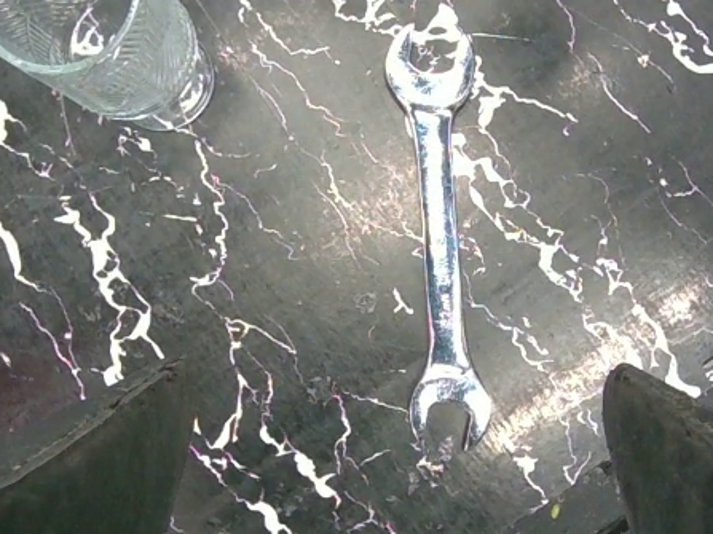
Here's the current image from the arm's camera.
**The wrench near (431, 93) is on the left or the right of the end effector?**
right

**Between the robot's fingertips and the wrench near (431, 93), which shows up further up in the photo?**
the wrench near (431, 93)

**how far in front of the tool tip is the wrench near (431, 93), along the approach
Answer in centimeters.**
23.3

